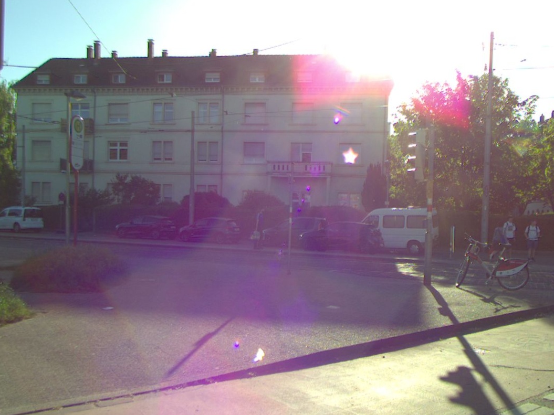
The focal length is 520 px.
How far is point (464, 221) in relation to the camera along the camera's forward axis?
1045 inches

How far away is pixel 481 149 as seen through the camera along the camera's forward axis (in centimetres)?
2919

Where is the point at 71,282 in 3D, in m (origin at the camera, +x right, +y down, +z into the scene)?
(-3.74, 1.31, 9.49)

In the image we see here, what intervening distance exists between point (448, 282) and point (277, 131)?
123 feet

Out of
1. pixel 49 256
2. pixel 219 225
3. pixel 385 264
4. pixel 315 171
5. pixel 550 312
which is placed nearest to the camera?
pixel 550 312

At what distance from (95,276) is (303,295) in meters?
4.00

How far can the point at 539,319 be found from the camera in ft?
25.7

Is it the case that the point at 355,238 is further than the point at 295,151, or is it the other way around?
the point at 295,151

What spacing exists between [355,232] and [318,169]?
909 inches

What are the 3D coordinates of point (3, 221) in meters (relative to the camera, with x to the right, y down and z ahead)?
(-19.93, 0.99, 38.40)

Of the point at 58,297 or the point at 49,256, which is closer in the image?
the point at 58,297

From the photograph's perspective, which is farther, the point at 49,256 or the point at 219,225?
the point at 219,225

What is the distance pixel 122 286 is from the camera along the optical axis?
950 cm

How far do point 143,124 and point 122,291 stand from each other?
1688 inches

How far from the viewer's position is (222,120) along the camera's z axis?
159 ft

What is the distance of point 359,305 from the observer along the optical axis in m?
8.34

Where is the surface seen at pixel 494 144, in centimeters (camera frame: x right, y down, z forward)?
(1262, -351, 3010)

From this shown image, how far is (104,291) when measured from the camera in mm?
8948

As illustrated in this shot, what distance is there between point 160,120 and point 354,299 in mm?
43645

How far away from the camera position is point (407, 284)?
10525mm

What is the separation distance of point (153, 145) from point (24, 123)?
13110 millimetres

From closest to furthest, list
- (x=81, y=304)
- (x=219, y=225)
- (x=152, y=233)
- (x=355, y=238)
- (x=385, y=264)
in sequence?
(x=81, y=304) < (x=385, y=264) < (x=355, y=238) < (x=219, y=225) < (x=152, y=233)

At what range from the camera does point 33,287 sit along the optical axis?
927 cm
